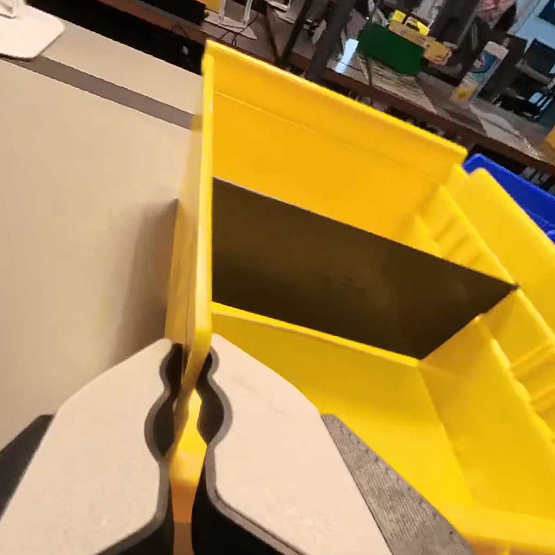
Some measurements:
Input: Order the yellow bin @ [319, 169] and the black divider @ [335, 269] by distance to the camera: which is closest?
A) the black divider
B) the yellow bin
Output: A)
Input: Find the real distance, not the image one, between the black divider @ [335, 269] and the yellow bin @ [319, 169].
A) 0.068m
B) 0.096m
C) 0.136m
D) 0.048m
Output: C)
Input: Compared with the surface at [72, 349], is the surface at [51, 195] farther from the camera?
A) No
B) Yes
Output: B)
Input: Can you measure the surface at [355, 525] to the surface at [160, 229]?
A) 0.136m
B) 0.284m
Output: B)
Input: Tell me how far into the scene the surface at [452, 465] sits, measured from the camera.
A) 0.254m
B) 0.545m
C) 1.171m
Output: A)
